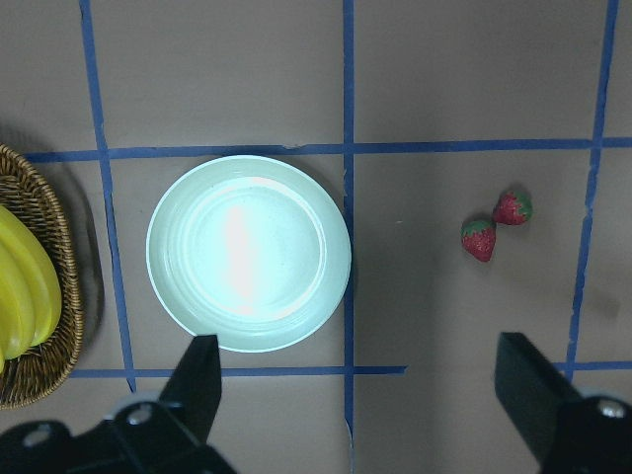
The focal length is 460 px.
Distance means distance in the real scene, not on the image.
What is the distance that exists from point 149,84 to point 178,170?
0.083 meters

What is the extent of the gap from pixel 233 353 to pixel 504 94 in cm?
37.8

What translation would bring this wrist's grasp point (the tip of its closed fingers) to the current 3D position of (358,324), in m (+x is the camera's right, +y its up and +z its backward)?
(0.026, -0.056, -0.331)

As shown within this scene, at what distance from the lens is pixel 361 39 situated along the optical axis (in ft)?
1.388

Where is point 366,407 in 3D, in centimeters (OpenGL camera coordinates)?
(4.8, -19.2, -51.4)

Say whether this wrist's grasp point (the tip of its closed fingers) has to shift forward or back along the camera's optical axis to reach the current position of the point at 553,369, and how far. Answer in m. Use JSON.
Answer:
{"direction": "back", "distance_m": 0.039}

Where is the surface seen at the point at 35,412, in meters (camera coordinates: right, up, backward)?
(-0.326, -0.200, -0.518)

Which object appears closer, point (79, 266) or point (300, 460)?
point (79, 266)

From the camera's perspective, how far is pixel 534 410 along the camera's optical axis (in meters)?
0.119

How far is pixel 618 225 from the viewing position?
465 mm

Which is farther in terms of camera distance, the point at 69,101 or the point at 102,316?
the point at 102,316

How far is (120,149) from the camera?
17.63 inches

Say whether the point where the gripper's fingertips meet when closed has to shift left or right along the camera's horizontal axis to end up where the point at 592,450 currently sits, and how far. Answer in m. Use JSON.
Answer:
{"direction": "right", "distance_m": 0.038}

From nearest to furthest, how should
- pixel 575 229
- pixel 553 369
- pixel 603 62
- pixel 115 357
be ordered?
1. pixel 553 369
2. pixel 603 62
3. pixel 575 229
4. pixel 115 357

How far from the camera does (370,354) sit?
499 millimetres

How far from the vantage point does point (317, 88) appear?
43.3cm

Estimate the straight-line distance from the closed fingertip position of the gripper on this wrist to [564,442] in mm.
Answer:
78

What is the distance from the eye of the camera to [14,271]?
41.0 centimetres

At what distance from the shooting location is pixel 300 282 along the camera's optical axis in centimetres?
47.1

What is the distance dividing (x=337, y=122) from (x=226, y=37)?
0.418ft

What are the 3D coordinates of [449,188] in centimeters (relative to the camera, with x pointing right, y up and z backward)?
(12.4, 4.6, -45.6)

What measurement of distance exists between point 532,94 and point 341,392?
36.2 centimetres

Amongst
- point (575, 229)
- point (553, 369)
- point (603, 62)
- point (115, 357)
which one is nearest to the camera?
point (553, 369)

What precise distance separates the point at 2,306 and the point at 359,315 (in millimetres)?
332

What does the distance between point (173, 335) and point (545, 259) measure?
398 millimetres

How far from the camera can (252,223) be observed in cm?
45.8

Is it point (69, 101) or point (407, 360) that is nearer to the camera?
point (69, 101)
